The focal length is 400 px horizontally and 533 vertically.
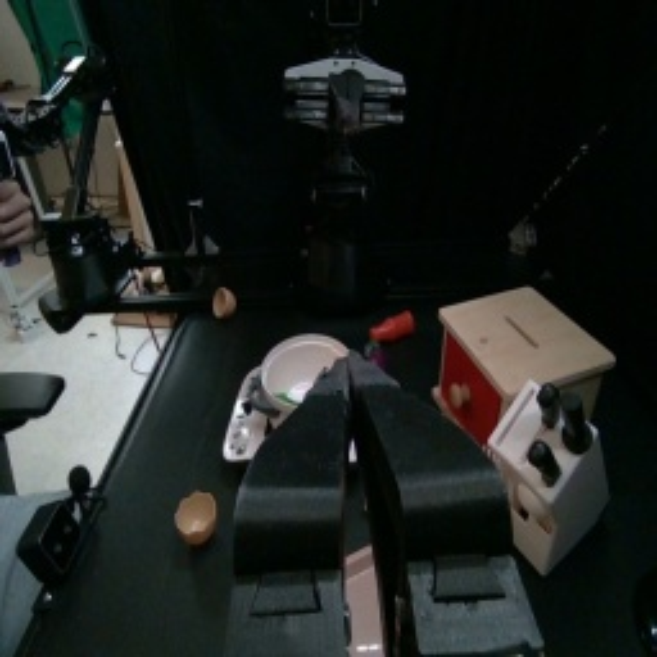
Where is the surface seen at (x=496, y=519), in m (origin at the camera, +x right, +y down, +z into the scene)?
(0.029, 0.026, 0.071)

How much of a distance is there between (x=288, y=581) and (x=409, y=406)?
45 millimetres

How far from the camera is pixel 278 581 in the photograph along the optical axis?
0.229ft

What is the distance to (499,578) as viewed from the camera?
0.07 m

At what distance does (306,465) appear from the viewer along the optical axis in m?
0.08

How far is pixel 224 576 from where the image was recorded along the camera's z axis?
0.42 m

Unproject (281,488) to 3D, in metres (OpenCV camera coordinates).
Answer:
(-0.009, 0.022, 0.074)

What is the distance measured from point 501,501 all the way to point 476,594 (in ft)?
0.04

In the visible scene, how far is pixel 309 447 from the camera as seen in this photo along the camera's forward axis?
0.09 m

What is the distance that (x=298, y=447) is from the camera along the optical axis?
0.284ft

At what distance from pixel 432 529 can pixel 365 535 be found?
1.305 ft

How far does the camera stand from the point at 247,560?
0.230 feet

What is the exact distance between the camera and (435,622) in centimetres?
6.4

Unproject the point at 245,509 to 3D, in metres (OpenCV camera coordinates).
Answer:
(-0.015, 0.024, 0.072)

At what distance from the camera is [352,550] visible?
428 millimetres

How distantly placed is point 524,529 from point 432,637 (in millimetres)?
416
